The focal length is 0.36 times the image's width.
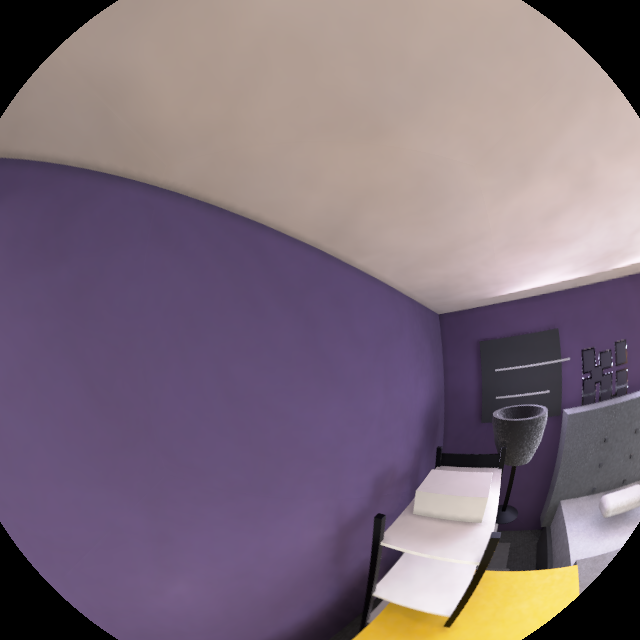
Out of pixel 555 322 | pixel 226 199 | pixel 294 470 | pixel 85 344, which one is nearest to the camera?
pixel 85 344

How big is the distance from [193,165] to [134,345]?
1.512 ft

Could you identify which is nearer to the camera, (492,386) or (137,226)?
(137,226)

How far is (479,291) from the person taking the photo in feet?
4.881

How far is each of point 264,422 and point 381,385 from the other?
710 mm

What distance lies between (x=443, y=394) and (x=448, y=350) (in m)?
0.477

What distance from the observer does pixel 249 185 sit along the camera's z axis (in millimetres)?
535

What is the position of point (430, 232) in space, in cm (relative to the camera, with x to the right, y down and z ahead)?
(43.3, -34.3, 77.7)

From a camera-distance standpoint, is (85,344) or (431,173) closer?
(85,344)

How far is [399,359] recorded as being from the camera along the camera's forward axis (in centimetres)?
133.7

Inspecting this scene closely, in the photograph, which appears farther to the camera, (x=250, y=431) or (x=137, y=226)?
(x=250, y=431)

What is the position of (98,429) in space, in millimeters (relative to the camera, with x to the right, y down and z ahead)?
(-483, 239, 286)

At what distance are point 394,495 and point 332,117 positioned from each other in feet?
5.906

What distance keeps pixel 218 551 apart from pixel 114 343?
25.82 inches

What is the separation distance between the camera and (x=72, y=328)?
28.2cm

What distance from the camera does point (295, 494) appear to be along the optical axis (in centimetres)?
62.9

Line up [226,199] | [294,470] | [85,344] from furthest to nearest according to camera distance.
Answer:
[294,470], [226,199], [85,344]

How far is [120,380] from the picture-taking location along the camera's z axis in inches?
14.00

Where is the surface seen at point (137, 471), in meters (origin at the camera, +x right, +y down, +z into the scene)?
(-0.424, 0.352, 0.323)

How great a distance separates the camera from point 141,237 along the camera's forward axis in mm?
426

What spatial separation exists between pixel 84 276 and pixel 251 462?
0.658 m

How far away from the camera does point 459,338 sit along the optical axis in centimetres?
210.2

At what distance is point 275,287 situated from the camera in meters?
0.732
